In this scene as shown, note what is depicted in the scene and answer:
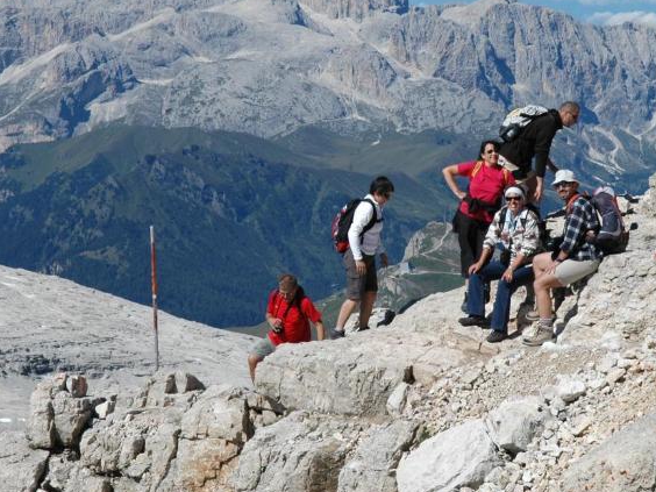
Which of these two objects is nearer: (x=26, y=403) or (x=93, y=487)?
(x=93, y=487)

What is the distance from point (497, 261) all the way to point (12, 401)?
205 feet

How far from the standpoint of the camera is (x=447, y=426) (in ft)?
74.5

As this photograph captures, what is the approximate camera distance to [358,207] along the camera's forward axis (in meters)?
28.0

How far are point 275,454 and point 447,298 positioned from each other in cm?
815

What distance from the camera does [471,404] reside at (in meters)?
23.2

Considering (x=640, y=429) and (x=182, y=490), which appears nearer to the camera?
(x=640, y=429)

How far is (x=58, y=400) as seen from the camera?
27107 mm

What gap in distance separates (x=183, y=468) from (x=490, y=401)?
24.0 ft

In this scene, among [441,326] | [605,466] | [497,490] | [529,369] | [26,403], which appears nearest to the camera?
[605,466]

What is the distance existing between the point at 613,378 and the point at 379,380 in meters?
6.13

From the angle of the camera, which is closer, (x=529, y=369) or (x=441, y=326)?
(x=529, y=369)

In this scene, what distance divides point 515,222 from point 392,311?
285 inches

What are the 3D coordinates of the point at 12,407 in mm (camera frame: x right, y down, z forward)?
(-22433, 11466, 79130)

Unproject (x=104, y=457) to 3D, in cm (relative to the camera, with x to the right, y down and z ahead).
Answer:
(-527, 498, 2622)

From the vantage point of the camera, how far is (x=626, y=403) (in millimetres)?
19884

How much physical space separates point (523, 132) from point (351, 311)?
6619mm

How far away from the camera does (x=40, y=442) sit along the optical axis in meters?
27.2

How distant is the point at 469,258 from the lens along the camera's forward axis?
1082 inches

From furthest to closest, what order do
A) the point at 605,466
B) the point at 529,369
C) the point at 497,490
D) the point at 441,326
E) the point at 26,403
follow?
the point at 26,403
the point at 441,326
the point at 529,369
the point at 497,490
the point at 605,466

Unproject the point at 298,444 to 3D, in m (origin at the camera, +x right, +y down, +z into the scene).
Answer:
(-0.63, 4.31, 23.92)

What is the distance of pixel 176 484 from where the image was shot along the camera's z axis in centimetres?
2528

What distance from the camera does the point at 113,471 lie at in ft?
85.8
